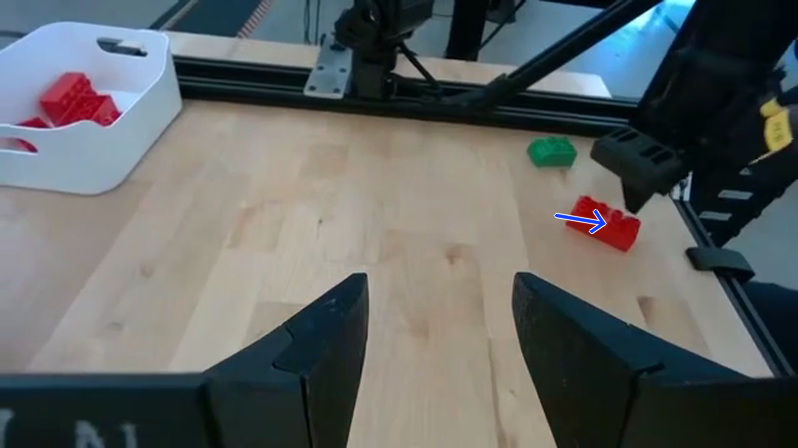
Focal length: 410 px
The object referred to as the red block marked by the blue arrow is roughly 64 mm long.
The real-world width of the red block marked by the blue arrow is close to 34 mm.
